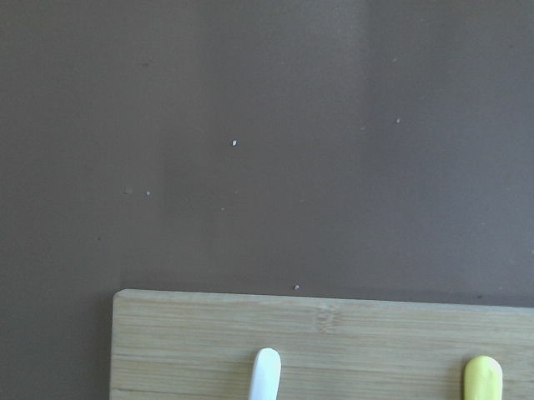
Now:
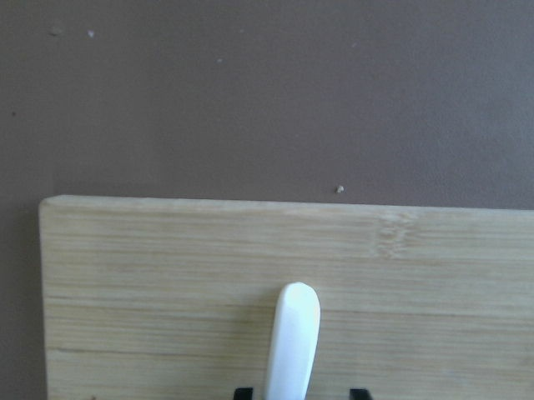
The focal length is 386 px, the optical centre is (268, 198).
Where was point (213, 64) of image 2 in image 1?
[219, 210]
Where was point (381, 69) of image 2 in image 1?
[319, 214]
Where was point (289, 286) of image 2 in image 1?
[262, 350]
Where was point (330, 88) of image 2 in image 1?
[289, 225]
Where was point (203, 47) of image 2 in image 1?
[213, 200]
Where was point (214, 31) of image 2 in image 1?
[220, 191]
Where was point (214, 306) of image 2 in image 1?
[216, 362]
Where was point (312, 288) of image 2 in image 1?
[276, 352]
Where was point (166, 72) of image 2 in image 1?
[191, 215]
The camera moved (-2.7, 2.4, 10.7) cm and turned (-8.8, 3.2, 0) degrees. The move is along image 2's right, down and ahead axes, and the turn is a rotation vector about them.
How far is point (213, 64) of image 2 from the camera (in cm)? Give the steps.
In image 1: (219, 210)
Lens distortion: small
Corrected for the turn = (219, 210) rotated by (8.8, -3.2, 0) degrees = (196, 150)
Shift in y = 150 - 64 = 86 px
Pixels from centre = 150 - 198 = -48 px
Depth = (focal length * move down - pixels from centre * move ahead) / shift = (386 * 2.4 - (-48) * 10.7) / 86 = (926.4 - (-513.6)) / 86 = 1440 / 86 = 16.7 cm
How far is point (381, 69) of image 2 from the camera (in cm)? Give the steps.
In image 1: (319, 214)
Lens distortion: small
Corrected for the turn = (319, 214) rotated by (8.8, -3.2, 0) degrees = (297, 155)
Shift in y = 155 - 69 = 86 px
Pixels from centre = 155 - 198 = -43 px
Depth = (focal length * move down - pixels from centre * move ahead) / shift = (386 * 2.4 - (-43) * 10.7) / 86 = (926.4 - (-460.1)) / 86 = 1386.5 / 86 = 16.1 cm
